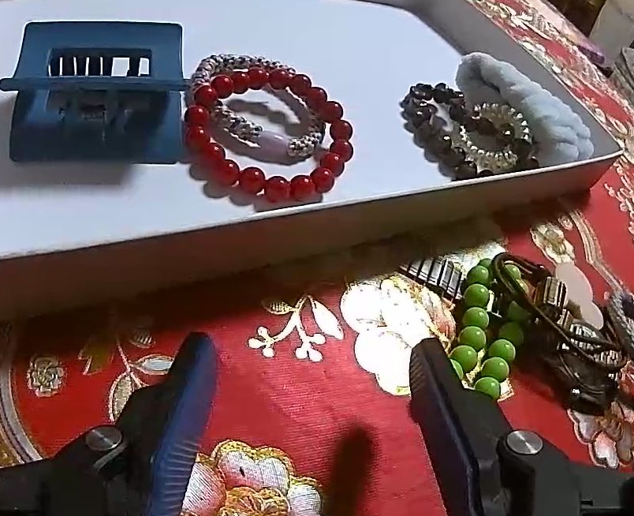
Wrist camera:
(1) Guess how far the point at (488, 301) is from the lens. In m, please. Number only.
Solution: 0.170
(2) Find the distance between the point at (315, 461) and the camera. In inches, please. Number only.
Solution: 4.9
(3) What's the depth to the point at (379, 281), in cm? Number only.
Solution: 16.9
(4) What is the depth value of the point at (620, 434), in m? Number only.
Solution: 0.162
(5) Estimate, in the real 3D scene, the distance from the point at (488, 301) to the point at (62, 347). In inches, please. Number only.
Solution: 5.6
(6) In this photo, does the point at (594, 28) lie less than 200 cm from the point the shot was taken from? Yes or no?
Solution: No.
